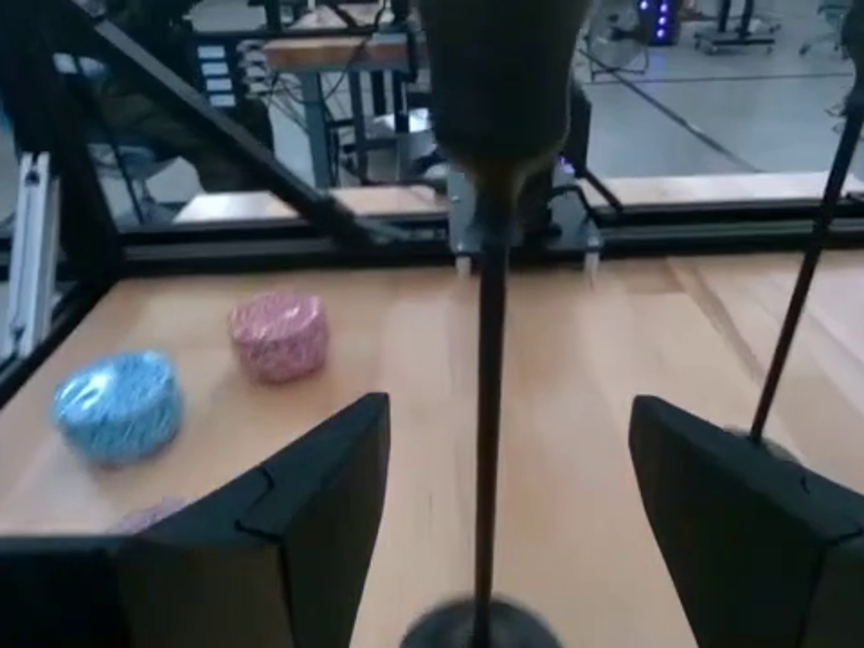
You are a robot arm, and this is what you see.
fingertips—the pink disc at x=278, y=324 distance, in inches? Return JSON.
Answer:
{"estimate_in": 11.1}
